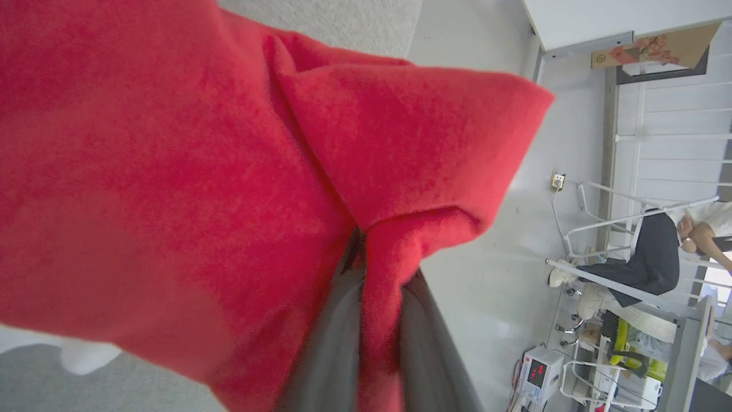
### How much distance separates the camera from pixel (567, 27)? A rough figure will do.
around 39 inches

